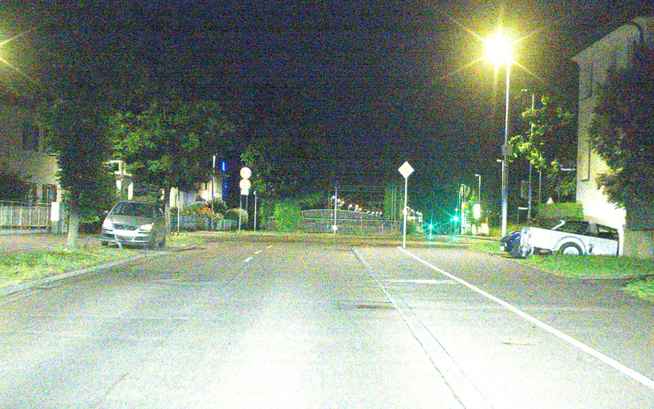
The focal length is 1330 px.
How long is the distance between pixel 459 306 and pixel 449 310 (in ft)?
2.93

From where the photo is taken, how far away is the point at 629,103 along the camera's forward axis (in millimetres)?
30733

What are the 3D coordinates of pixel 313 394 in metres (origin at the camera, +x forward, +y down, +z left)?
(10.63, 1.52, 0.11)

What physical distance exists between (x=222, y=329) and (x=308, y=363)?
127 inches

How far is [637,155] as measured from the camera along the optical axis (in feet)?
101

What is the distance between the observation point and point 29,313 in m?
16.9

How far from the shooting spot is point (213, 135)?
48.8 m

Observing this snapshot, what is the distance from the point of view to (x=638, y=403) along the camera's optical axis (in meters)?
10.2

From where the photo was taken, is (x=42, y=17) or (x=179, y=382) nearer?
(x=179, y=382)

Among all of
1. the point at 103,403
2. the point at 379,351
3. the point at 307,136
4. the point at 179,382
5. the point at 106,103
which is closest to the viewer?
the point at 103,403

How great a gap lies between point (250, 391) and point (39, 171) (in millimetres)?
56711

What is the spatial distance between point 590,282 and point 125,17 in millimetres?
11563

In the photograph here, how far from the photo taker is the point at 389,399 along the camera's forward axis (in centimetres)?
1040

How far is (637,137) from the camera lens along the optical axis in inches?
1162

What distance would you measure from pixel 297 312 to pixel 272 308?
77cm

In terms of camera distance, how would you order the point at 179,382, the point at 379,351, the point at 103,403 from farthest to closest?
the point at 379,351 → the point at 179,382 → the point at 103,403

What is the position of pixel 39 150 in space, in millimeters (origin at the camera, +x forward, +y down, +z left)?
(65305, -2642, 14206)

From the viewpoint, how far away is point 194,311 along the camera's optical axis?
58.3ft

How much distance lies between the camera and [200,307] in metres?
18.4

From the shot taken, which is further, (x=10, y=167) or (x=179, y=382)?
(x=10, y=167)

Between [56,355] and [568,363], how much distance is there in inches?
193

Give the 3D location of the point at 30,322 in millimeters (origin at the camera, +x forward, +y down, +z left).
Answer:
(15778, 1396, 3539)
